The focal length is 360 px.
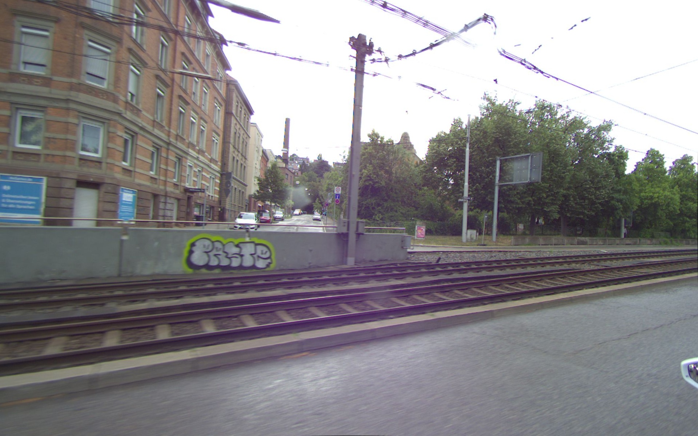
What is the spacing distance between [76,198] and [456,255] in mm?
18221

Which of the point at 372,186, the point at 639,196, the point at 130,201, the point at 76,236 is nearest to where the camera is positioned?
the point at 76,236

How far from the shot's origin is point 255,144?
60.1 metres

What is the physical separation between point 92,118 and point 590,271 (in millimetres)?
22702

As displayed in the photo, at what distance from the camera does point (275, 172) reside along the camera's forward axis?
50.0m

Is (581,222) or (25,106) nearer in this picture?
(25,106)

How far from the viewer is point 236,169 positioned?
4638cm

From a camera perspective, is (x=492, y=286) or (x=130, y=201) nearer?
(x=492, y=286)

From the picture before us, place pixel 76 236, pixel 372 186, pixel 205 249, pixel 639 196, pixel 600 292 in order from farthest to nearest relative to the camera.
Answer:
pixel 639 196
pixel 372 186
pixel 205 249
pixel 76 236
pixel 600 292

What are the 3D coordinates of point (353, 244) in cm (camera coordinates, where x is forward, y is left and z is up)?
(1314, -5, -84)

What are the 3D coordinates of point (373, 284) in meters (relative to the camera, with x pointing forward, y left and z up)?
(8.59, -0.53, -1.47)

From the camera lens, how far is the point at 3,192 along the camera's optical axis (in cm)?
1615

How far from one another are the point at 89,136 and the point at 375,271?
17031mm

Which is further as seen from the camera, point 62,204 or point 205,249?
point 62,204

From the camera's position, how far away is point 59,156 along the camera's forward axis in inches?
660

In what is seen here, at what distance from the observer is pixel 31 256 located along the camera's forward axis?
343 inches

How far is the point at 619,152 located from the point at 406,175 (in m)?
25.2

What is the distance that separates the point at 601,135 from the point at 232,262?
1566 inches

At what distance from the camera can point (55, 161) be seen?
1673 cm

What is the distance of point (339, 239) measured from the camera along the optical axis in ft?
43.0

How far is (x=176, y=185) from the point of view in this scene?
2726 centimetres

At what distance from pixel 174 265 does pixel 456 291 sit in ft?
25.6

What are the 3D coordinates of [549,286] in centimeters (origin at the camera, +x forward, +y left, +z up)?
(889, -492, -156)
